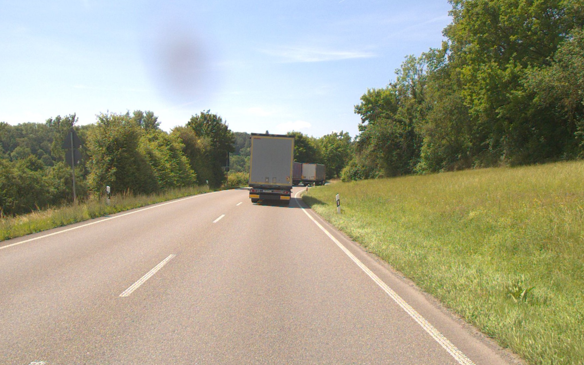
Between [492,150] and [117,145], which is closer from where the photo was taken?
[117,145]

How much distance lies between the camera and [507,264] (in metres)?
10.3

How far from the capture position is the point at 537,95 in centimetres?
3874

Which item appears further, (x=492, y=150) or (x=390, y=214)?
(x=492, y=150)

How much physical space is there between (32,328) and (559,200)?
12643 mm

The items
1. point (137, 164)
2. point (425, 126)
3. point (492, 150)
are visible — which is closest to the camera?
point (137, 164)

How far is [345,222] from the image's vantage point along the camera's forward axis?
60.6ft

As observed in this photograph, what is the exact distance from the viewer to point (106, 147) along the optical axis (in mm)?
32727

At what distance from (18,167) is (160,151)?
31.1m

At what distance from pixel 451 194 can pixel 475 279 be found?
16.4m

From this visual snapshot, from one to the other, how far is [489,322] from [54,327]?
4.49 meters

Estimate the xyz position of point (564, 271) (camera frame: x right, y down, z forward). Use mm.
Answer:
(3989, 1239, 8290)

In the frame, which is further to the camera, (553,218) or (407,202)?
(407,202)

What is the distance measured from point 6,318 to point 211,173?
5780cm

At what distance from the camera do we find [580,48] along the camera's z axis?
3347 centimetres

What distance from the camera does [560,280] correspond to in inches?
326

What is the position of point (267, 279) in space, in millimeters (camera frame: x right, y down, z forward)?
(-378, 1408, 8591)

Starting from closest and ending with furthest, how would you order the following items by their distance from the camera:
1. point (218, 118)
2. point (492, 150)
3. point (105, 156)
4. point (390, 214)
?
point (390, 214) → point (105, 156) → point (492, 150) → point (218, 118)

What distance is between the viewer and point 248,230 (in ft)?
54.8

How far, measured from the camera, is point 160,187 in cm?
3769

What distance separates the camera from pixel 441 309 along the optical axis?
6.83 metres

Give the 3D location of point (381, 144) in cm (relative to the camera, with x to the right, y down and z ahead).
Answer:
(1272, -510, 7997)

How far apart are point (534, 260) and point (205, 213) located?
50.0ft
